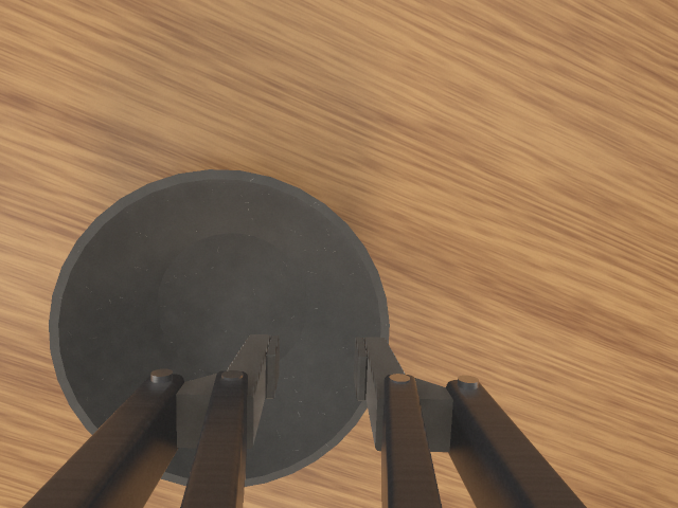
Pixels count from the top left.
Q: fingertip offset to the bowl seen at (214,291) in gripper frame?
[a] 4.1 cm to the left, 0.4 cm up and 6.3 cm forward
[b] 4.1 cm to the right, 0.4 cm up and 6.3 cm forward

a

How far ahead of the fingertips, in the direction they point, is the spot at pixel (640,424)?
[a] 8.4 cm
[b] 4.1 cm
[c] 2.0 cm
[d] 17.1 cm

a

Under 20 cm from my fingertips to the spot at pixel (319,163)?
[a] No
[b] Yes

b

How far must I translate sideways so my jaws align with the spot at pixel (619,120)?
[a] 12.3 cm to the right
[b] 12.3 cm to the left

a

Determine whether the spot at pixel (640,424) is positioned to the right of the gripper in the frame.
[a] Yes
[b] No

a

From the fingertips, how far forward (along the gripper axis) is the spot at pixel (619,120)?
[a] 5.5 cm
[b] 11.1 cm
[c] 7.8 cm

c

